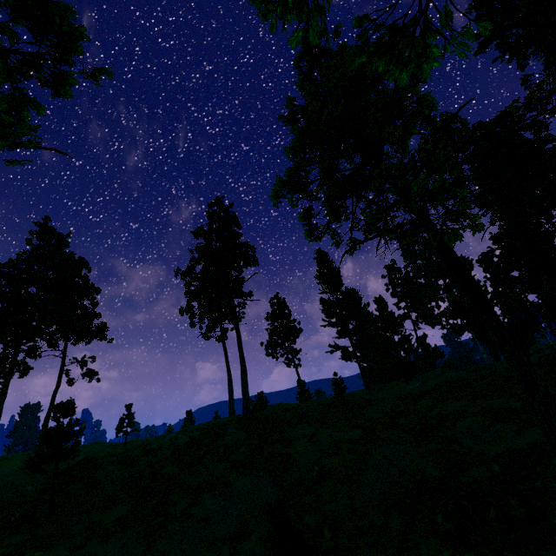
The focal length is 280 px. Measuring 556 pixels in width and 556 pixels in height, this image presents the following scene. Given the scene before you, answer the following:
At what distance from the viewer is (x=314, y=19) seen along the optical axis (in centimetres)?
300

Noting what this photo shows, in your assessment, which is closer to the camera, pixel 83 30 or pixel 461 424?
pixel 83 30

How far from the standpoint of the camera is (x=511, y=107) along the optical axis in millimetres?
26094

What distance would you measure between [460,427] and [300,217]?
1552 cm

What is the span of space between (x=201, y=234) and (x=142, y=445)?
25868 mm

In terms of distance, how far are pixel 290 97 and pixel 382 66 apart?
539 inches

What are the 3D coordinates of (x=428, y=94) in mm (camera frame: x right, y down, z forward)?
(5701, -6950, 10516)

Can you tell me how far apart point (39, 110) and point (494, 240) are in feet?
212

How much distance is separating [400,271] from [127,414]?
60274mm

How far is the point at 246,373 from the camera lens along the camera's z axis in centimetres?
3114

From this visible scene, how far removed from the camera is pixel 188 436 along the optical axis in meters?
28.3

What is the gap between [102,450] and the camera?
39656 millimetres

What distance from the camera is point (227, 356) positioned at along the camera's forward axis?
1699 inches

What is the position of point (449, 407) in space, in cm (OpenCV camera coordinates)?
(1303, 986, 2111)

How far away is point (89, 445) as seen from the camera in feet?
158

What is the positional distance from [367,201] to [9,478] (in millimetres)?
42913

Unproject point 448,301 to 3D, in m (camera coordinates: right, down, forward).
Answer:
(36.73, 5.14, 59.81)

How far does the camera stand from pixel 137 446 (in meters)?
30.2

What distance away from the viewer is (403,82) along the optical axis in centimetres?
265
